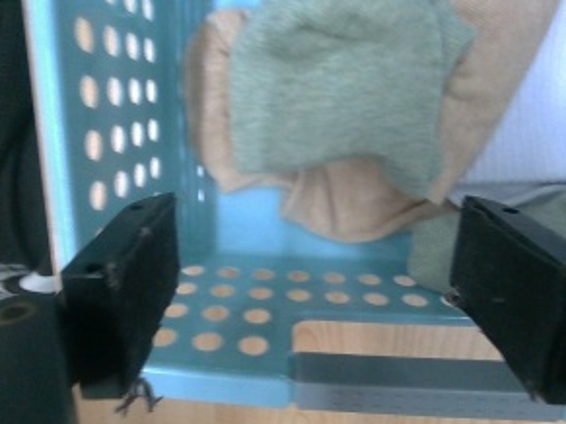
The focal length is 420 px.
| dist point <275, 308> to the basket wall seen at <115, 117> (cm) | 8.7 |
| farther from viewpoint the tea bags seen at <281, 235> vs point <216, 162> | Can't see any tea bags. |
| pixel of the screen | Screen not visible. |
